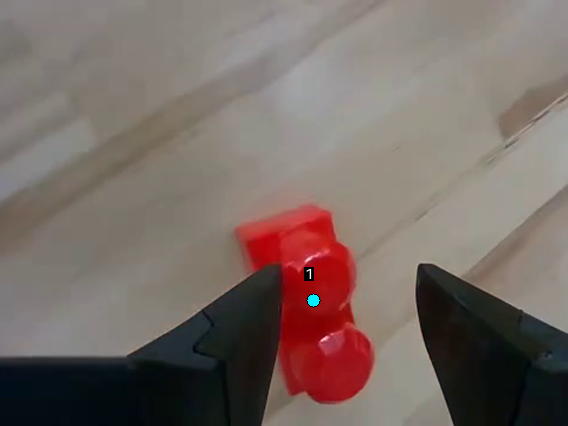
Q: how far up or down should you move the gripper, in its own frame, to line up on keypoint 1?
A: 0.008m down
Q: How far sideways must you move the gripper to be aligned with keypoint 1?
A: 0.012m left
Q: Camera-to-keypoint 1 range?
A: About 0.115m
